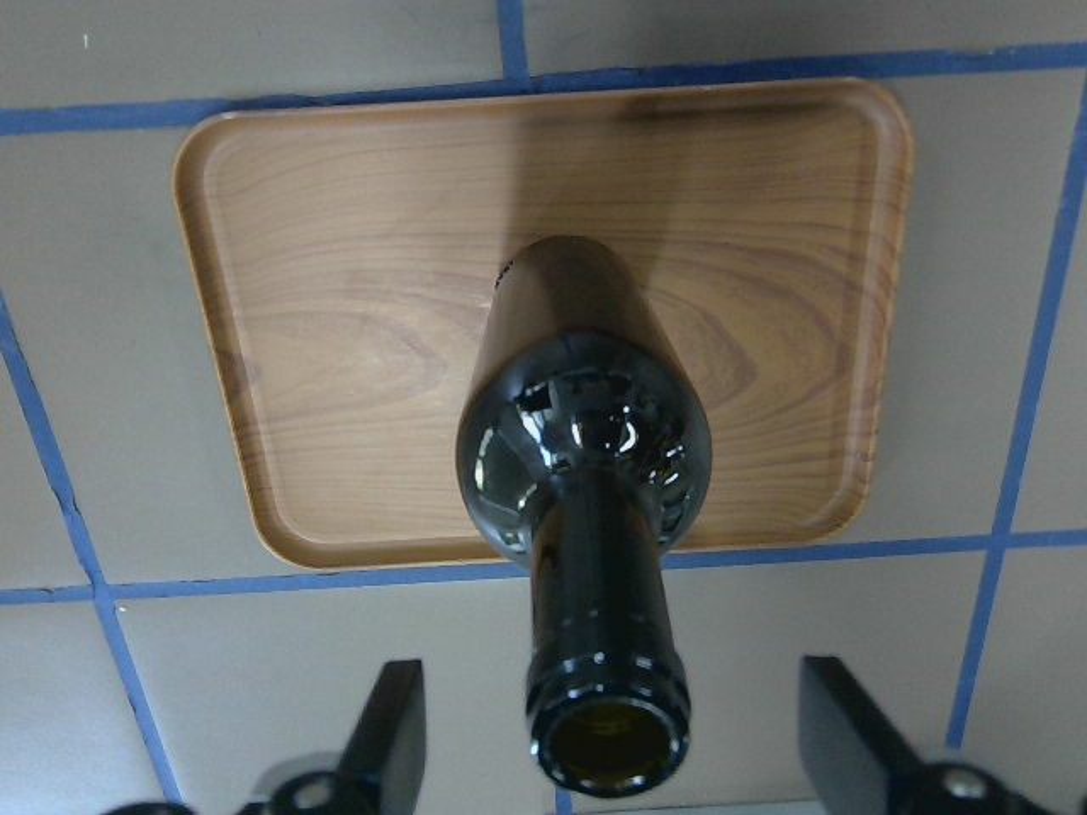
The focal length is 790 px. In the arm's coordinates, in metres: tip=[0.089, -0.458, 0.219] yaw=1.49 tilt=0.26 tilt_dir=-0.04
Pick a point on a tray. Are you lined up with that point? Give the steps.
Tray: pixel (352, 233)
Going straight down, the gripper lands at: (609, 692)
Gap right in the image ≈ -0.096 m
Gap up in the image ≈ 0.059 m
Image right, in the arm's axes = (cos(yaw), sin(yaw)) = (cos(1.49), sin(1.49)) = (0.081, 0.997)
Image up, in the arm's axes = (-sin(yaw), cos(yaw)) = (-0.997, 0.081)
Move = gap right × image right + gap up × image up = -0.096 × (0.081, 0.997) + 0.059 × (-0.997, 0.081) = (-0.067, -0.091) m
Goal = tip + move = (0.089, -0.458) + (-0.067, -0.091) = (0.022, -0.549) m
Length of the move = √((-0.067)² + (-0.091)²) = 0.113 m
Lined up (within 0.02 m)? 0.113 ≥ 0.02, so no
